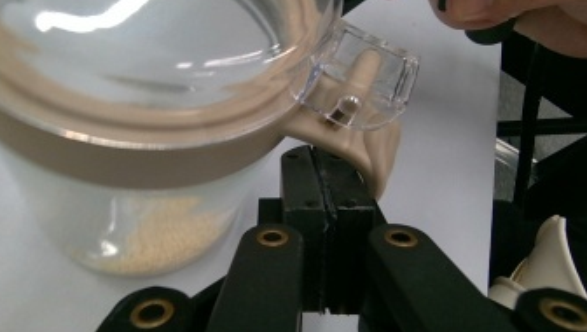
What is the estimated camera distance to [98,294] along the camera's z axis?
130 mm

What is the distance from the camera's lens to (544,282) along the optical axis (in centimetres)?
22.4

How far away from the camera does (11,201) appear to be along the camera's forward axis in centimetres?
13.4

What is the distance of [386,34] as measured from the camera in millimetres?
264

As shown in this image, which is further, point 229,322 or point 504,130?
point 504,130

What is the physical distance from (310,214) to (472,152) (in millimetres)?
187

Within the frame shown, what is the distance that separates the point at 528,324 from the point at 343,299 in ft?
0.124

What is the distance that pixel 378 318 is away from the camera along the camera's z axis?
7.6 centimetres

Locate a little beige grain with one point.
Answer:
[158, 240]

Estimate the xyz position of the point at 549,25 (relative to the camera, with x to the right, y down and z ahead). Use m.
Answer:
(0.122, -0.067, 0.188)

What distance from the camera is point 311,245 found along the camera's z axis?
0.083 meters

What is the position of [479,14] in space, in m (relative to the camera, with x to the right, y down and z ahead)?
(0.069, -0.057, 0.146)

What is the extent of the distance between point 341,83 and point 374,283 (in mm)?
46

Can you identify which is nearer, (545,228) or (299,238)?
(299,238)

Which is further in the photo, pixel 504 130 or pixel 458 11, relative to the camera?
pixel 504 130

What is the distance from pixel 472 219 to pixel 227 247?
13.7 centimetres

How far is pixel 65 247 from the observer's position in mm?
132

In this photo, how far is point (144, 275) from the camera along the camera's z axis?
0.138 metres
